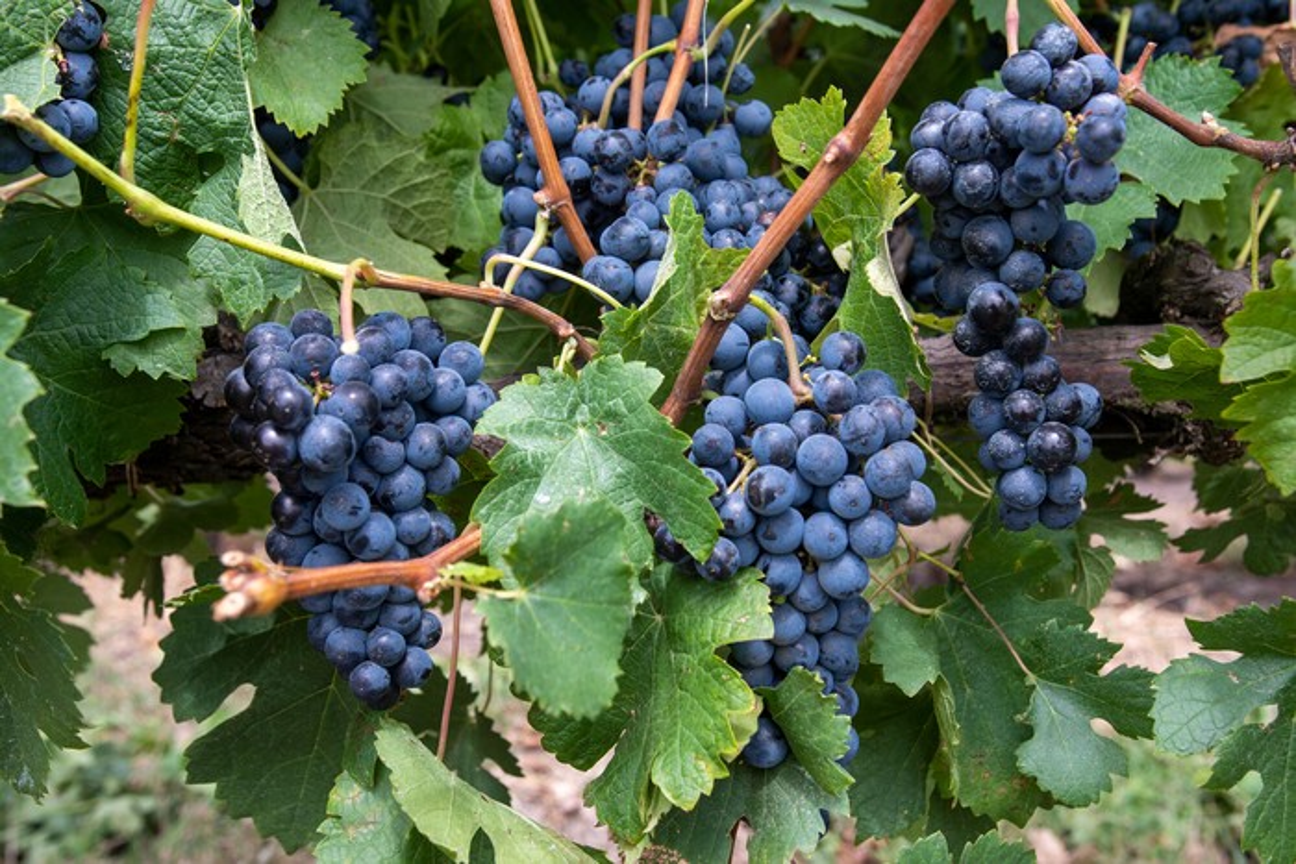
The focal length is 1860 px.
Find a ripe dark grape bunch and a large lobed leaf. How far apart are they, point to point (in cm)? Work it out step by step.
Ripe dark grape bunch: at (1021, 254), depth ≈ 65.4 cm
Large lobed leaf: at (669, 702), depth ≈ 62.6 cm
Offset in the image plane ≈ 19.7 cm
Depth offset = 65.4 - 62.6 = 2.8 cm
Distance = sqrt(offset in the image plane^2 + depth offset^2) = sqrt(19.7^2 + 2.8^2) = 19.9 cm
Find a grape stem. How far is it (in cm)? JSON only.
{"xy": [308, 581], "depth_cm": 52.1}
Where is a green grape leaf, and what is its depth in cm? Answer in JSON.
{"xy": [1013, 696], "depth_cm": 72.3}
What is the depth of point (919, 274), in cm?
83.9
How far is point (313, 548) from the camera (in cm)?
62.2
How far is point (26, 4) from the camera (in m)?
0.642
